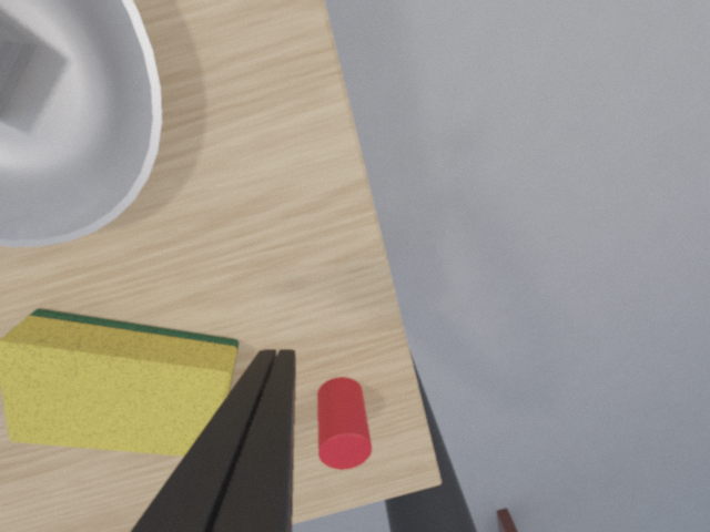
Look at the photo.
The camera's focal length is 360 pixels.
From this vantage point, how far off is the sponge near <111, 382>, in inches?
7.2 inches
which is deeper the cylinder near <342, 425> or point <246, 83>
the cylinder near <342, 425>
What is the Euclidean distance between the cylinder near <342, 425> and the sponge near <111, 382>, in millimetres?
122 millimetres
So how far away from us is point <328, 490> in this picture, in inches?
11.6 inches
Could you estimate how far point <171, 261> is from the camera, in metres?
0.190 metres
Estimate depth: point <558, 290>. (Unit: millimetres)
1115 millimetres
